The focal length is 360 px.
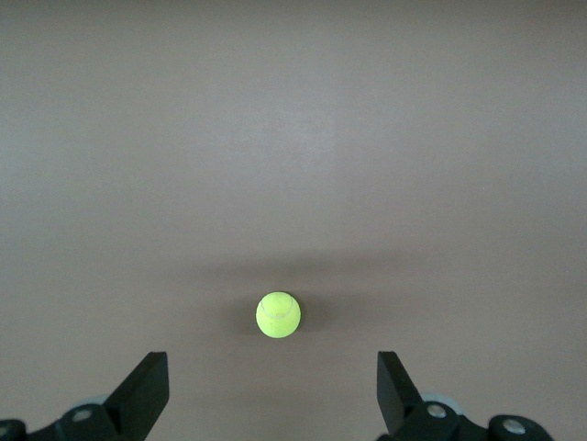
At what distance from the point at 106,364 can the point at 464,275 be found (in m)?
0.587

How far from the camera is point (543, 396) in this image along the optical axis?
567 mm

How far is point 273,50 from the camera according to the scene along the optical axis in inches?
20.16

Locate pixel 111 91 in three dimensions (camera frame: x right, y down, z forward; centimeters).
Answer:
(-27.4, -19.7, 52.2)

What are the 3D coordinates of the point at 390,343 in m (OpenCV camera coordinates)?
(0.149, 0.187, 0.561)

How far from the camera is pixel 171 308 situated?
0.559 meters

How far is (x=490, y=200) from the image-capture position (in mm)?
533

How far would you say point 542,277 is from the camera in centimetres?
54.6

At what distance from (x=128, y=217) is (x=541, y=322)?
664 mm

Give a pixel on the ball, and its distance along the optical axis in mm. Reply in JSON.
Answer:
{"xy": [278, 316], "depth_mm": 495}

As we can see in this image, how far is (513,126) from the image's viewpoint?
0.520 metres

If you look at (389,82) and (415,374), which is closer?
(389,82)

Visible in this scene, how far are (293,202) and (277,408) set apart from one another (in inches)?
13.21

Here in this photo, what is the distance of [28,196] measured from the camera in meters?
0.542

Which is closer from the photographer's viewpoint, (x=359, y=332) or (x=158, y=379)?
(x=158, y=379)

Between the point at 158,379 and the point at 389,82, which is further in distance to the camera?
the point at 389,82

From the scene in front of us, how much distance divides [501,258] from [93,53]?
2.245ft

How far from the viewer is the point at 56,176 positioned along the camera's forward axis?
0.538 m
